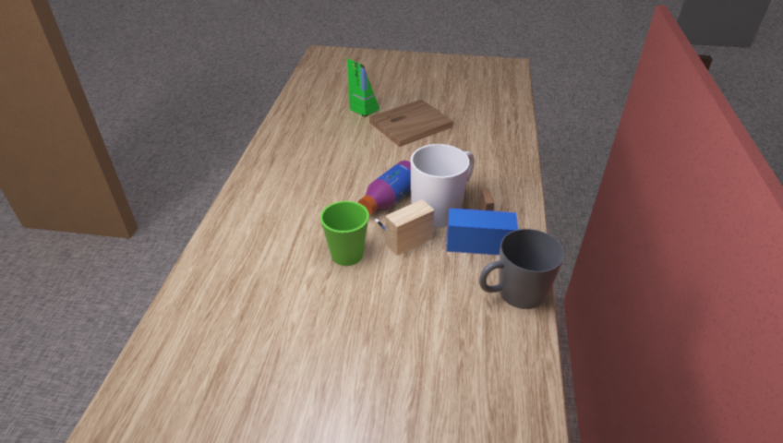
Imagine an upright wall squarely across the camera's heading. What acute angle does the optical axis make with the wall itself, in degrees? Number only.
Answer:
49
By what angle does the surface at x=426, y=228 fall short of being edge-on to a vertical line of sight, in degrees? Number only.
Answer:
0
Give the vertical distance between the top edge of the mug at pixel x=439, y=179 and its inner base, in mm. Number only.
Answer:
98
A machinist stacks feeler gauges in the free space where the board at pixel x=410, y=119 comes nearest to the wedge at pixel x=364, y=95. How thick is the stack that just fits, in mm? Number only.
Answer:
22
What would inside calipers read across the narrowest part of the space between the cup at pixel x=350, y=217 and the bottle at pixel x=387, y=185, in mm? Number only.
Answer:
52
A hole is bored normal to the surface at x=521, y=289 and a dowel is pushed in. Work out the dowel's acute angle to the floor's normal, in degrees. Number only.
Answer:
84
